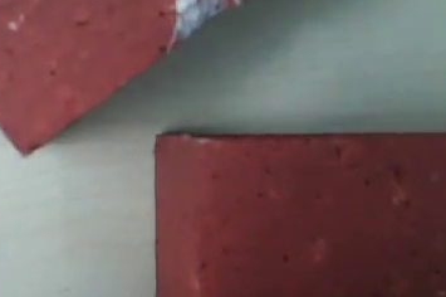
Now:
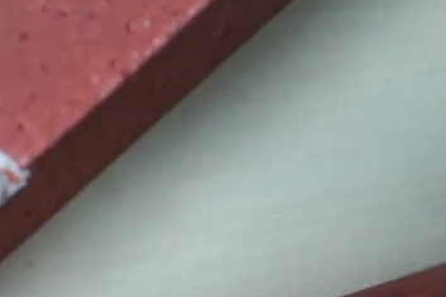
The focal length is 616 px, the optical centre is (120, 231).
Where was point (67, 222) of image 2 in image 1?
[183, 52]
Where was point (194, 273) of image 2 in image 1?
[287, 114]
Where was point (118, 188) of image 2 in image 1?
[233, 25]
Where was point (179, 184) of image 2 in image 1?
[287, 29]
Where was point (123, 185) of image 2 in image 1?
[238, 23]
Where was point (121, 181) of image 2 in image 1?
[236, 19]
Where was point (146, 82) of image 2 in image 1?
out of view
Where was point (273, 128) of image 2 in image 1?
out of view
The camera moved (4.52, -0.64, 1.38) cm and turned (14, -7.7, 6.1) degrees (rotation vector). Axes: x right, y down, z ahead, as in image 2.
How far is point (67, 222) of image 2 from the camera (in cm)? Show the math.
Match in image 1: (183, 52)
Lens distortion: small
With the camera's turn undone = (183, 52) rotated by (-14, 7.7, -6.1) degrees = (253, 195)
Disparity in x = 253 − 67 = 186 px
Pixels from centre = 253 − 120 = 133 px
Depth = (focal length × move right − pixels from centre × move ahead) ÷ disparity = (616 × 4.52 − 133 × 1.38) ÷ 186 = (2784.32 − 183.54) ÷ 186 = 2600.78 ÷ 186 = 14.0 cm
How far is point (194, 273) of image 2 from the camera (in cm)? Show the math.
Match in image 1: (287, 114)
Lens distortion: small
With the camera's turn undone = (287, 114) rotated by (-14, 7.7, -6.1) degrees = (370, 242)
Disparity in x = 370 − 194 = 176 px
Pixels from centre = 370 − 120 = 250 px
Depth = (focal length × move right − pixels from centre × move ahead) ÷ disparity = (616 × 4.52 − 250 × 1.38) ÷ 176 = (2784.32 − 345) ÷ 176 = 2439.32 ÷ 176 = 13.9 cm
